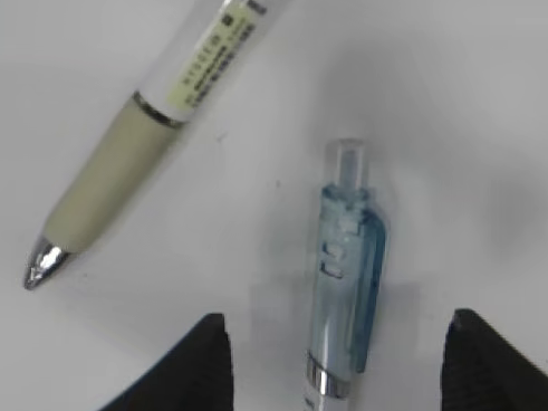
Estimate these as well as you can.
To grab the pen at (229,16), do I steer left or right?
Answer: left
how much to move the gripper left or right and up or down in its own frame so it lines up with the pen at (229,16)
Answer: left 20 mm, then up 64 mm
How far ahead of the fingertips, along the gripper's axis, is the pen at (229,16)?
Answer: roughly 14 mm
